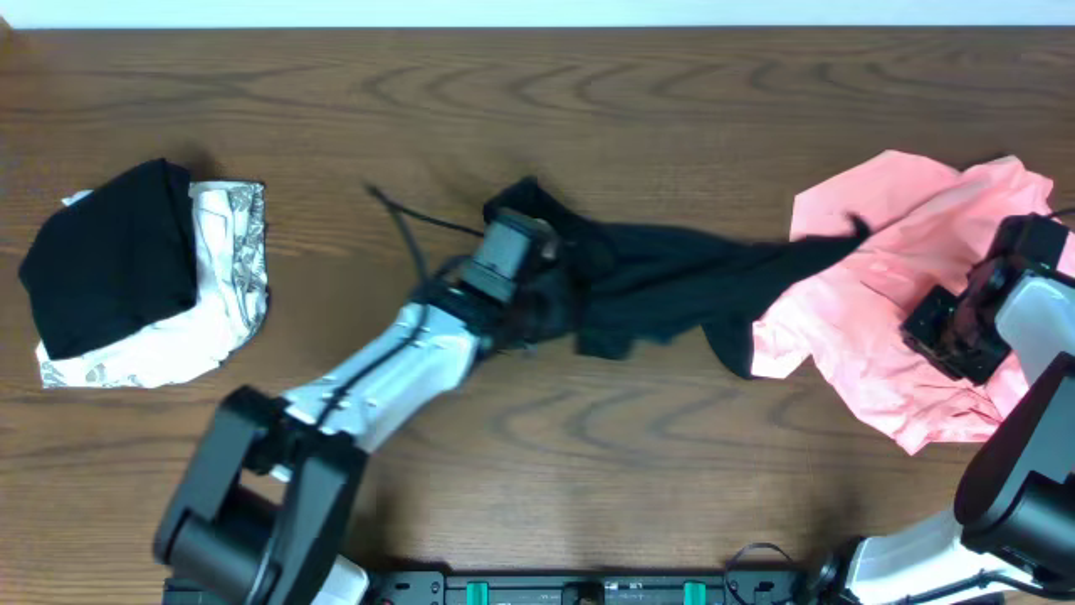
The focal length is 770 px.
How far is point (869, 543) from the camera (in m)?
0.681
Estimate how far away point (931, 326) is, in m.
0.822
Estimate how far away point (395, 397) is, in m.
0.517
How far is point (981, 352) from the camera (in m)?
0.760
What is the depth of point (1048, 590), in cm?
49.5
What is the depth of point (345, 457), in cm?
44.4
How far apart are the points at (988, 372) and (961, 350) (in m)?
0.057
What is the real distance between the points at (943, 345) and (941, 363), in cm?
3.2
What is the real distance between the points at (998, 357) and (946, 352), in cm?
5.6
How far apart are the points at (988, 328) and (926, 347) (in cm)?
11.0
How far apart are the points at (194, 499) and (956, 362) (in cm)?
74.1
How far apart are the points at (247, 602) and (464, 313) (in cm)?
26.6
